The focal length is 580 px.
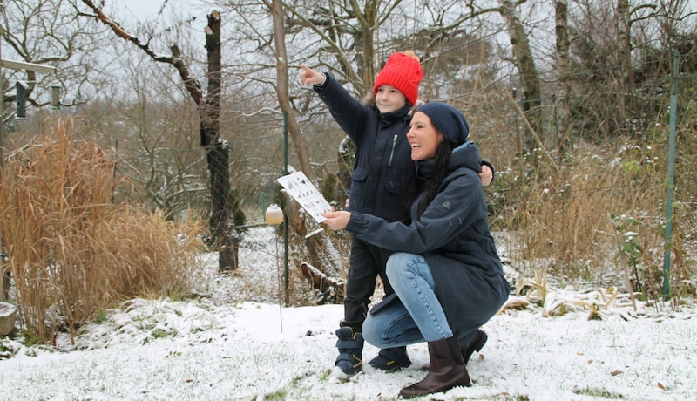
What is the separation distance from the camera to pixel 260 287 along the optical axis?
6.16 m

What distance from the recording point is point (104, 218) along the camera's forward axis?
14.0 ft

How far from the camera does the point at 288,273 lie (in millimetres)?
5492

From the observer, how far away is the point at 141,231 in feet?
15.1

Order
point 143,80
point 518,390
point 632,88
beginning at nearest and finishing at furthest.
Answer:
point 518,390, point 632,88, point 143,80

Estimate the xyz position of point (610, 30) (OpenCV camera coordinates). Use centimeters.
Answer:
(373, -243, 827)

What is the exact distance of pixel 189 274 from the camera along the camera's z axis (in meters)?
4.95

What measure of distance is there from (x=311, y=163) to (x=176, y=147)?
696 centimetres

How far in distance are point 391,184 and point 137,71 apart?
1291 cm

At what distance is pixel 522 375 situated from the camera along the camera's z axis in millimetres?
2547

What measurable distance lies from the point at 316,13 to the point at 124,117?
668 cm

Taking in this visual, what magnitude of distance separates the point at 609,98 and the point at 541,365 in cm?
410

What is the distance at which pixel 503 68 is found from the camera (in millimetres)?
8625

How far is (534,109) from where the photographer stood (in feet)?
19.6

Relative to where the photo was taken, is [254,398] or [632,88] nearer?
[254,398]

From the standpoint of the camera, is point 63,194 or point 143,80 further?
point 143,80

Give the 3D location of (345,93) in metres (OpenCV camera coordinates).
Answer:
(-0.01, -0.51, 2.77)

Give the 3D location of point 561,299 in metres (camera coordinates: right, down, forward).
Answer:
(1.49, 0.69, 4.06)

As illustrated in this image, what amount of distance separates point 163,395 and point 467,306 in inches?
55.2

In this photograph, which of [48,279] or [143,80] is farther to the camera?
[143,80]

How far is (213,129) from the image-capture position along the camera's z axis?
10.6 meters

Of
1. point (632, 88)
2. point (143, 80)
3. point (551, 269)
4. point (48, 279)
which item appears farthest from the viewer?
point (143, 80)

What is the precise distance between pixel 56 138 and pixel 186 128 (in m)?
9.43
